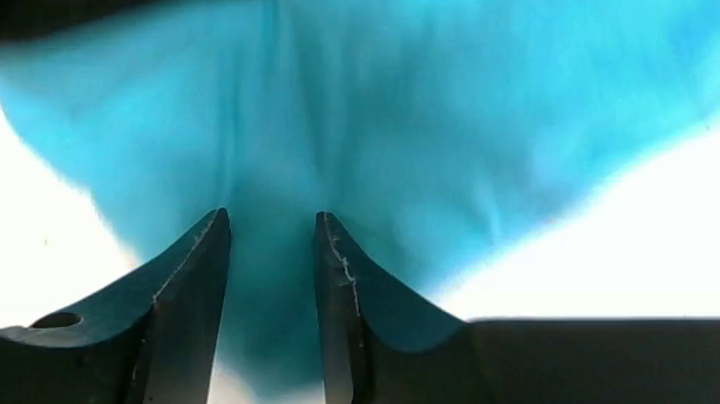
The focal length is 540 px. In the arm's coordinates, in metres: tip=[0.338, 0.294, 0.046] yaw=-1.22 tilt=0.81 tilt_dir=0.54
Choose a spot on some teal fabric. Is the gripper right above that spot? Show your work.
Teal fabric: pixel (492, 24)
Spot straight below the gripper: (283, 215)
Offset right in the picture ≈ 0.059 m
Offset up in the picture ≈ 0.055 m
Picture right, in the arm's axes = (cos(yaw), sin(yaw)) = (cos(-1.22), sin(-1.22)) = (0.344, -0.939)
Picture up, in the arm's axes = (-sin(yaw), cos(yaw)) = (0.939, 0.344)
Move = offset right × picture right + offset up × picture up = 0.059 × (0.344, -0.939) + 0.055 × (0.939, 0.344) = (0.072, -0.036) m
Target = tip + move = (0.338, 0.294) + (0.072, -0.036) = (0.410, 0.258) m
Length of the move = √(0.072² + (-0.036)²) = 0.080 m
Lined up (within 0.02 m)? 0.080 ≥ 0.02, so no
